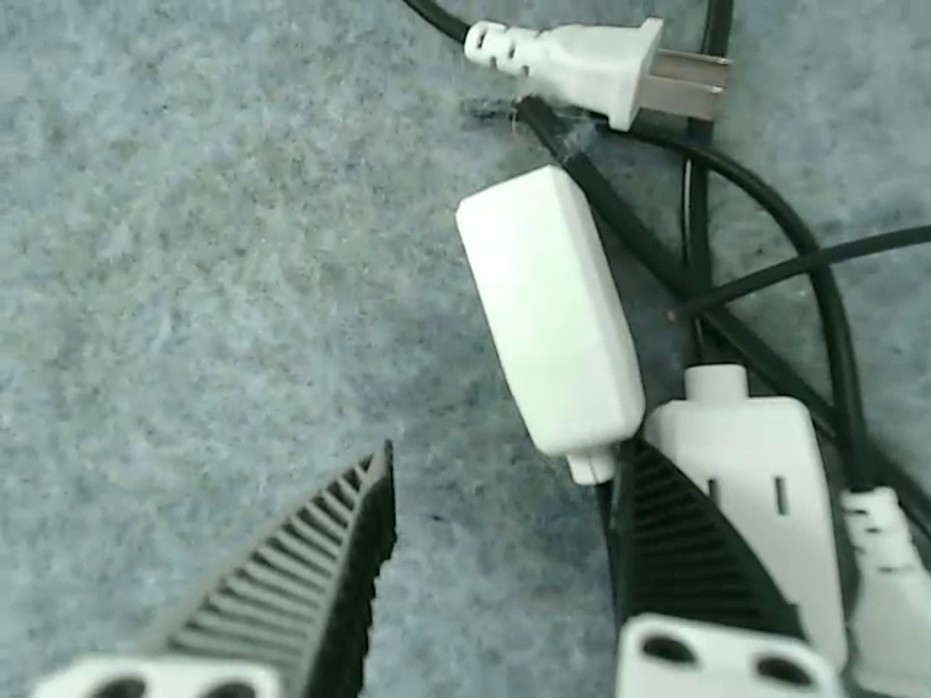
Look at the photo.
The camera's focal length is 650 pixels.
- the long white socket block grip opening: 2.3 cm
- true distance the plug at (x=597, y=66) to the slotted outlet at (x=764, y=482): 8.4 cm
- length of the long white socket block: 5.8 cm
